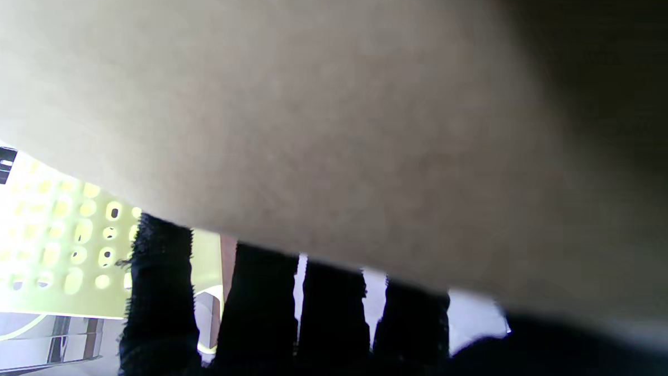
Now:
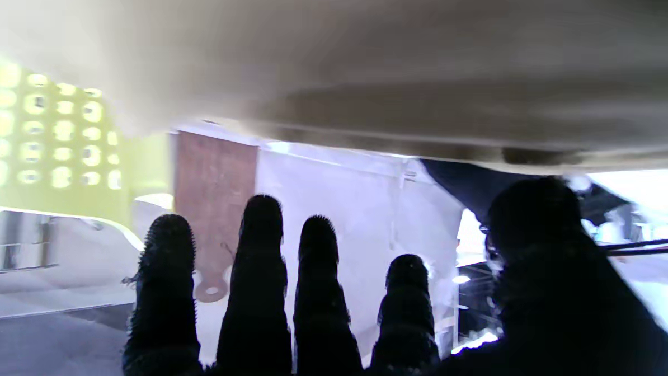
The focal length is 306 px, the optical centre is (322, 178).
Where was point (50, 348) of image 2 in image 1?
out of view
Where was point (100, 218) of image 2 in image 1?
hidden
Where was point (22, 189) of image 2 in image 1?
[96, 295]
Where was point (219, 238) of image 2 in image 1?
hidden
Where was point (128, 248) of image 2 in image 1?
hidden
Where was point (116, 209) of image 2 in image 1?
hidden
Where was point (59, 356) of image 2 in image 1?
out of view
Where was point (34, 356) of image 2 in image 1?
out of view
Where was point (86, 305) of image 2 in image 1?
out of view
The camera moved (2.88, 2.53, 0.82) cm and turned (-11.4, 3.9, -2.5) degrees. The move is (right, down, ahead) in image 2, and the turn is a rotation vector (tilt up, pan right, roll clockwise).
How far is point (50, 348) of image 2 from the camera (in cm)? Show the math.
Match in image 1: out of view, so can't triangulate
Depth by eye ~ 41.4 cm
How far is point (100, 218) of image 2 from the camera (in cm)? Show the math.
Match in image 1: hidden, so can't triangulate
Depth by eye ~ 23.8 cm
